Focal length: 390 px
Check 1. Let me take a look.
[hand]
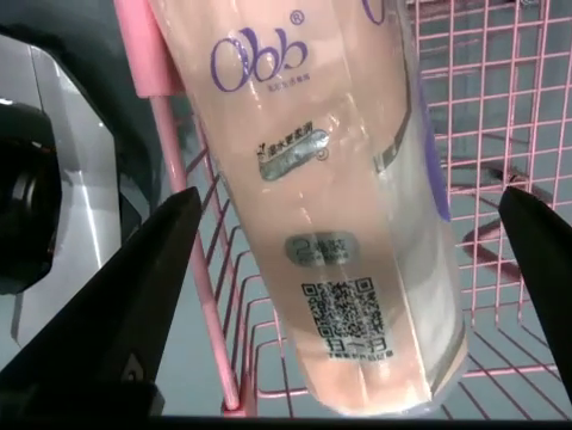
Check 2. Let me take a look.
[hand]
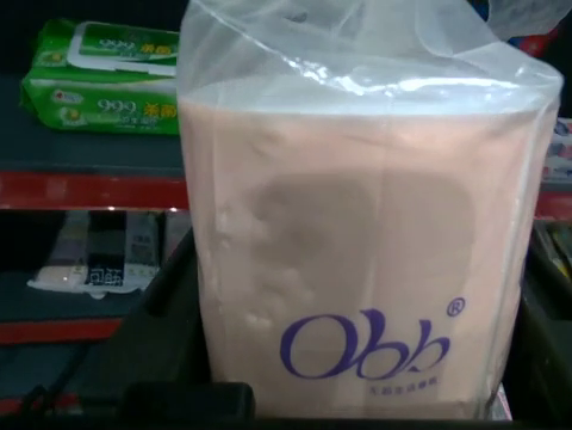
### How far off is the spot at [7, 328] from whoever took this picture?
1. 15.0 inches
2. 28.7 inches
2

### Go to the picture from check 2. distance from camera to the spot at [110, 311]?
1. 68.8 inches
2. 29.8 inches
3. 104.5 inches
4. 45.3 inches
2

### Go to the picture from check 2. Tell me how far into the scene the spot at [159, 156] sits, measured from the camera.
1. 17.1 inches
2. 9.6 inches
1

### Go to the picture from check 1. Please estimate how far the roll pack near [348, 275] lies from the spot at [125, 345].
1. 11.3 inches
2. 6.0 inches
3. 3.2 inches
3

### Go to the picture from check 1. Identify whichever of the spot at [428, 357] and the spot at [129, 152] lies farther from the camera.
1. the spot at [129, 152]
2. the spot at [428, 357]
1

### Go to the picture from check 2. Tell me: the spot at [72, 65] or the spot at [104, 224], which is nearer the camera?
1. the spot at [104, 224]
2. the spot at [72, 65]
2

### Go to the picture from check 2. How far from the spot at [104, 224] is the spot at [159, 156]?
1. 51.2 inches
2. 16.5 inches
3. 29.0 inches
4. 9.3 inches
2

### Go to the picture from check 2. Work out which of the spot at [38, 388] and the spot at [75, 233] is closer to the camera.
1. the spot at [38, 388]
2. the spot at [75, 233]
2

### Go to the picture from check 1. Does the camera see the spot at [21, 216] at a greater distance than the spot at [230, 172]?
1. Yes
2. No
1

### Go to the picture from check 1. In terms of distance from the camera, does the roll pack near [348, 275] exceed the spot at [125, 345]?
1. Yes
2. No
1

